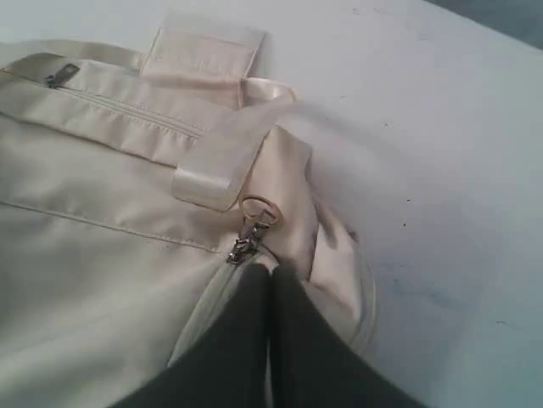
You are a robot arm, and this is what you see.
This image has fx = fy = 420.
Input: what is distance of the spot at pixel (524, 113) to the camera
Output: 0.370 m
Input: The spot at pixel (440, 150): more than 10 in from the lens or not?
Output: Yes
